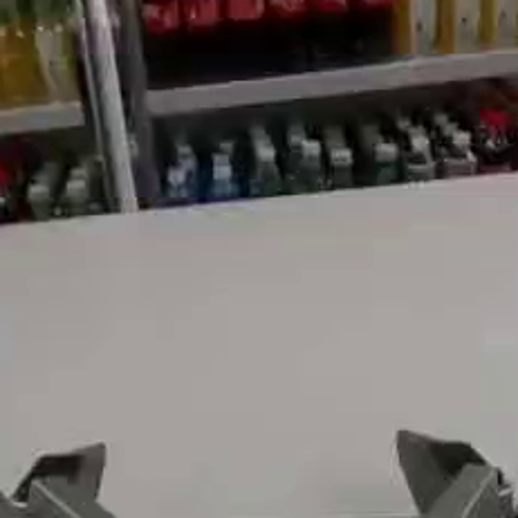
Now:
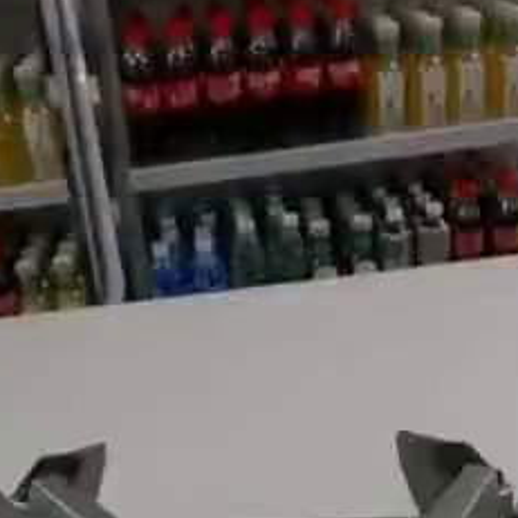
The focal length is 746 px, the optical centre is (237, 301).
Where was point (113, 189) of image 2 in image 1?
[129, 112]
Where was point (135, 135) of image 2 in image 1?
[152, 55]
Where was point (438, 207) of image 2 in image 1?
[465, 137]
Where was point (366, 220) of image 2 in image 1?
[390, 150]
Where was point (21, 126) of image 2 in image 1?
[33, 43]
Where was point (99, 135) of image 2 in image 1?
[115, 54]
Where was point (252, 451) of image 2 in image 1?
[286, 359]
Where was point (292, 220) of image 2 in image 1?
[313, 149]
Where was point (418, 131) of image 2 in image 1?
[448, 56]
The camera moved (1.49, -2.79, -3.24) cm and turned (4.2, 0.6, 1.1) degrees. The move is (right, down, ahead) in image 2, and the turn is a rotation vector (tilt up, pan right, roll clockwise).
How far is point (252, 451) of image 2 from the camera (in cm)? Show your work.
Same point in image 1: (286, 359)
Lens distortion: small
Corrected for the turn = (286, 359) rotated by (-4.2, -0.6, -1.1) degrees = (280, 413)
Shift in y = 413 − 451 = -38 px
Pixels from centre = 413 − 301 = 112 px
Depth = (focal length × move down − pixels from centre × move ahead) ÷ shift = (746 × (-2.79) − 112 × (-3.24)) ÷ (-38) = (-2081.34 − (-362.88)) ÷ (-38) = -1718.46 ÷ (-38) = 45.2 cm
